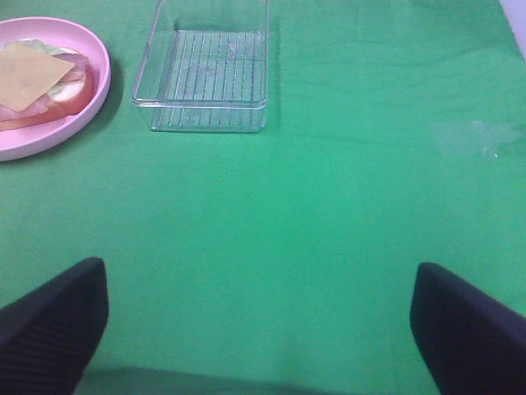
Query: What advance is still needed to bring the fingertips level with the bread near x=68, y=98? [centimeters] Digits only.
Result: 33.2
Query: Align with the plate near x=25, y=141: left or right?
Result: left
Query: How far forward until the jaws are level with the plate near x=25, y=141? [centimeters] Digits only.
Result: 30.4
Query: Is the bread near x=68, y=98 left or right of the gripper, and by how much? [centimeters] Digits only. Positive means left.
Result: 19.3
